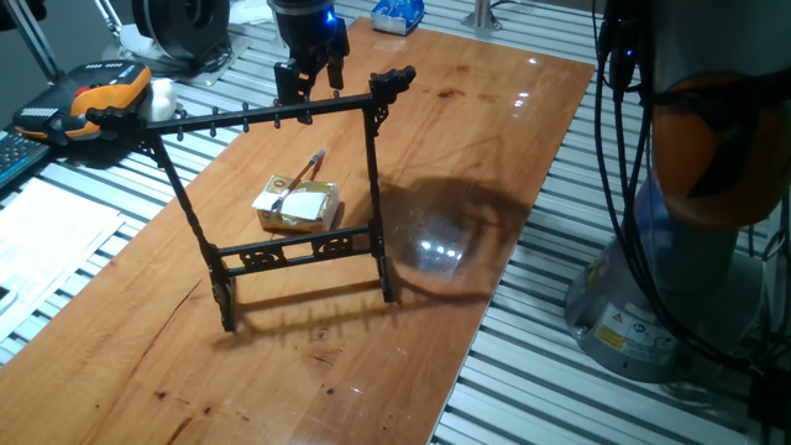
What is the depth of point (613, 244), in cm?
70.6
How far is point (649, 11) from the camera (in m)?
0.491
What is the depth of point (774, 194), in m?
0.480
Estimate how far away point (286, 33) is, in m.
0.722
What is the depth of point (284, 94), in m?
0.759
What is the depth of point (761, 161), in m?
0.468
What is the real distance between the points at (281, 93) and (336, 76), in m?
0.122
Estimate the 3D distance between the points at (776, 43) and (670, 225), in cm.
17.8
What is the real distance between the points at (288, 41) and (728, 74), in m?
0.501
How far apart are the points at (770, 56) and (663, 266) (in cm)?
28.0
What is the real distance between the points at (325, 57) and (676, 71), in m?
0.465
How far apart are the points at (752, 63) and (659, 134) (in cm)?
8.8
